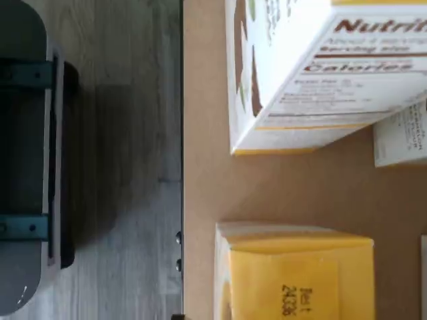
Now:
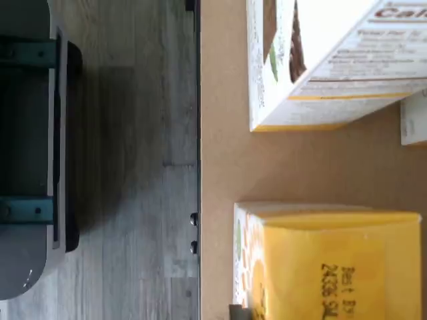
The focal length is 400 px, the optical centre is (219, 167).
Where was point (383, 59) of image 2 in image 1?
[328, 99]
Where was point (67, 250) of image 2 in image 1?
[62, 266]
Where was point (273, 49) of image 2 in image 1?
[241, 83]
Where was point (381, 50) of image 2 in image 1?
[323, 93]
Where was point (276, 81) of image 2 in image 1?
[244, 112]
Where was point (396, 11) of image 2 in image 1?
[321, 66]
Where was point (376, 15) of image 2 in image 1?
[305, 69]
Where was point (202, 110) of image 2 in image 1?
[185, 134]
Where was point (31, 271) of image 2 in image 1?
[25, 287]
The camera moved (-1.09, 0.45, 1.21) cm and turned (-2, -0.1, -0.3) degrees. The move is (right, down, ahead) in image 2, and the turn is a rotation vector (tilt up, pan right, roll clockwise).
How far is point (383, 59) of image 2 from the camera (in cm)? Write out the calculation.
Same point in image 1: (328, 99)
Lens distortion: small
Corrected for the turn = (328, 99) rotated by (2, 0.1, 0.3) degrees = (330, 85)
Shift in x = 330 − 383 = -53 px
Pixels from centre = 330 − 219 = 111 px
Depth = (focal length × move right − pixels from centre × move ahead) ÷ shift = (400 × (-1.09) − 111 × 1.21) ÷ (-53) = (-436 − 134.31) ÷ (-53) = -570.31 ÷ (-53) = 10.8 cm
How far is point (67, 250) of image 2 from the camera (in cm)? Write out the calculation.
Same point in image 1: (62, 266)
Lens distortion: small
Corrected for the turn = (62, 266) rotated by (2, 0.1, 0.3) degrees = (64, 250)
Shift in x = 64 − 67 = -3 px, too small to triangulate
Depth by eye ≈ 77.9 cm
